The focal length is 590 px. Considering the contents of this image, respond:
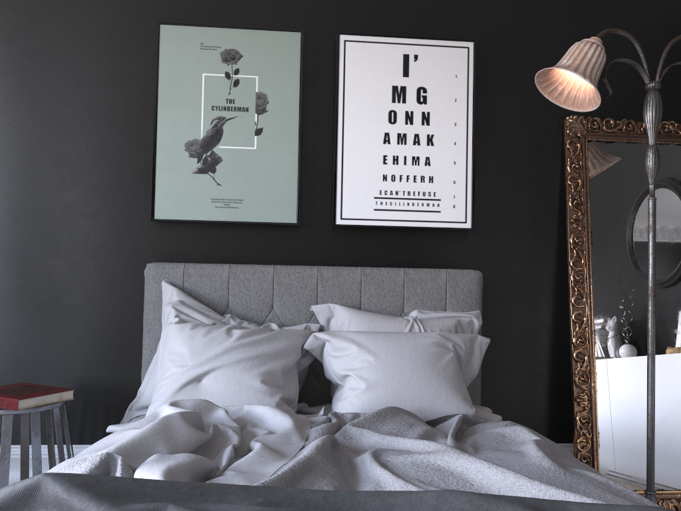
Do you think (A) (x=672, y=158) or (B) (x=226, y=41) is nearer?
(B) (x=226, y=41)

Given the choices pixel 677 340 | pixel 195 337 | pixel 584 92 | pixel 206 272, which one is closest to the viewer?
pixel 195 337

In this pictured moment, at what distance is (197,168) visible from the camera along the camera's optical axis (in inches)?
125

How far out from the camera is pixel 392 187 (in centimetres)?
325

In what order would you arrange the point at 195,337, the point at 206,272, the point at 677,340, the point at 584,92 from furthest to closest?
the point at 677,340 → the point at 206,272 → the point at 584,92 → the point at 195,337

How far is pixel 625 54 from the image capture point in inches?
136

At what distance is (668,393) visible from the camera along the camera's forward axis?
10.6 feet

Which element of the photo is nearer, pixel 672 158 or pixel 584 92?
pixel 584 92

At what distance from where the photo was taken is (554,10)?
11.2 feet

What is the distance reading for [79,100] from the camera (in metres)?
3.17

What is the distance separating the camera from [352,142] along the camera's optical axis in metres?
3.24

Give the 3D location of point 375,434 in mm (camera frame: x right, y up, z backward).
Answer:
(113, -541, -1912)

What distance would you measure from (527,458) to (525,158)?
208 cm

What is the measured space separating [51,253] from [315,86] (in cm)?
169

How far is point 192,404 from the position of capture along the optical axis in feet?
6.57

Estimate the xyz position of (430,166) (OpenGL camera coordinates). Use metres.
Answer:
(0.50, 0.56, -3.28)

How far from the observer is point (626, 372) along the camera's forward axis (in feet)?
10.6

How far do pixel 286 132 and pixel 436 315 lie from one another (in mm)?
1273

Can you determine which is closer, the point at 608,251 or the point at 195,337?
the point at 195,337

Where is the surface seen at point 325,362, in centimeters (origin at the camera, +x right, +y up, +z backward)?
(-7, -44, -272)

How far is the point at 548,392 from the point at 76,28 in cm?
329

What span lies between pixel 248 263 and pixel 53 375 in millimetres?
1183

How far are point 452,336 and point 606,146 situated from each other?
156cm
